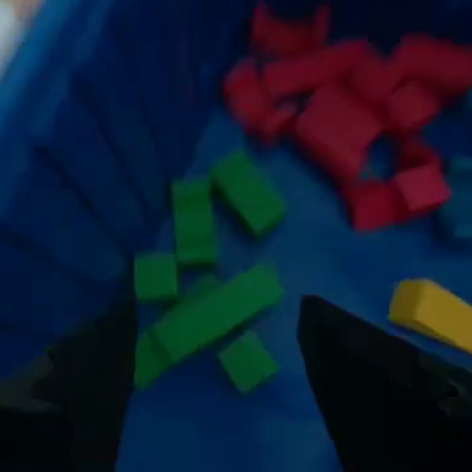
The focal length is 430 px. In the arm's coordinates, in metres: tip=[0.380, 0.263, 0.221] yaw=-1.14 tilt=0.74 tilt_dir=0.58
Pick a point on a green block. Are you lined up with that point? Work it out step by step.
Green block: at (245, 185)
Where the gripper would land, going straight down: (237, 371)
Error right in the picture ≈ 0.013 m
Error up in the picture ≈ 0.133 m
Picture right, in the arm's axes = (cos(yaw), sin(yaw)) = (cos(-1.14), sin(-1.14)) = (0.418, -0.909)
Picture up, in the arm's axes = (-sin(yaw), cos(yaw)) = (0.909, 0.418)
Move = error right × picture right + error up × picture up = 0.013 × (0.418, -0.909) + 0.133 × (0.909, 0.418) = (0.126, 0.044) m
New position = tip + move = (0.380, 0.263) + (0.126, 0.044) = (0.506, 0.307) m
Length of the move = √(0.126² + 0.044²) = 0.133 m
Lined up (within 0.02 m)? 0.133 ≥ 0.02, so no
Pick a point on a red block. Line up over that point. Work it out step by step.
Red block: at (420, 182)
Where the gripper would land, going straight down: (237, 371)
Error right in the picture ≈ 0.134 m
Error up in the picture ≈ 0.123 m
Picture right, in the arm's axes = (cos(yaw), sin(yaw)) = (cos(-1.14), sin(-1.14)) = (0.418, -0.909)
Picture up, in the arm's axes = (-sin(yaw), cos(yaw)) = (0.909, 0.418)
Move = error right × picture right + error up × picture up = 0.134 × (0.418, -0.909) + 0.123 × (0.909, 0.418) = (0.168, -0.070) m
New position = tip + move = (0.380, 0.263) + (0.168, -0.070) = (0.548, 0.193) m
Length of the move = √(0.168² + (-0.070)²) = 0.182 m
Lined up already (within 0.02 m)? 0.182 ≥ 0.02, so no
